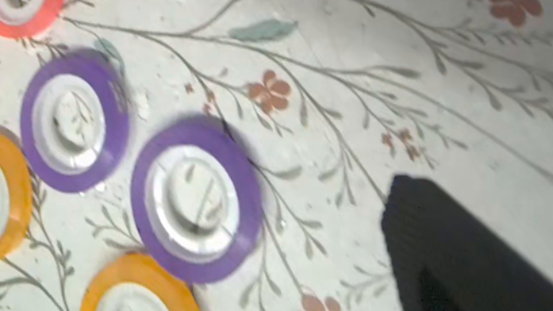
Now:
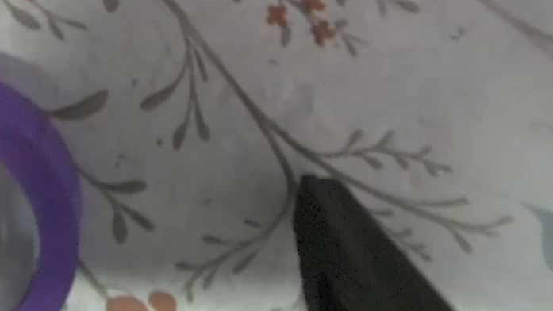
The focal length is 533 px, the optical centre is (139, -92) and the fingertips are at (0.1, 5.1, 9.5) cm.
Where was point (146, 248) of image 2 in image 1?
[324, 263]
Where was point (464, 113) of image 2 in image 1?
[508, 217]
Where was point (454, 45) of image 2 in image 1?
[493, 172]
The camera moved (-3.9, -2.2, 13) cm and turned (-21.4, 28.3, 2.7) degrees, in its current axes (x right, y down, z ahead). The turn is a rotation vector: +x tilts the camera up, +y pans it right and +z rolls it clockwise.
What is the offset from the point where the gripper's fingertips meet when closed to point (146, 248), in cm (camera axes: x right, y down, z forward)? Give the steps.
Same point in image 1: (324, 263)
Lens distortion: small
With the camera's turn undone = (324, 263) rotated by (21.4, -28.3, -2.7) degrees = (53, 11)
Shift in y = 11 - 248 = -237 px
Pixels from centre = 11 - (-92) = 103 px
Depth = (focal length · move down - pixels from centre · move ahead) / shift = (533 · (-2.2) - 103 · 13) / (-237) = (-1172.6 - 1339) / (-237) = -2511.6 / (-237) = 10.6 cm
Right of the camera ≈ 0.1 cm
Down from the camera ≈ 6.3 cm
Offset = (right, down, depth) - fingertips = (0.1, 6.3, 10.6) - (0.1, 5.1, 9.5) = (0.0, 1.2, 1.1) cm
Would closing now pinch that exact spot? maybe
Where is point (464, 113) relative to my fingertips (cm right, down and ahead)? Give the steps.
Same point in image 1: (508, 217)
Lens distortion: small
With the camera's turn undone = (508, 217) rotated by (21.4, -28.3, -2.7) degrees = (184, -49)
Shift in x = 184 - 464 = -280 px
Pixels from centre = 184 - 139 = 45 px
Depth = (focal length · move right - pixels from centre · move ahead) / shift = (533 · (-3.9) - 45 · 13) / (-280) = (-2078.7 - 585) / (-280) = -2663.7 / (-280) = 9.5 cm
Right of the camera ≈ 5.8 cm
Down from the camera ≈ 3.4 cm
Offset = (right, down, depth) - fingertips = (5.8, 3.4, 9.5) - (0.1, 5.1, 9.5) = (5.7, -1.7, 0.0) cm
Would closing now pinch that exact spot? no
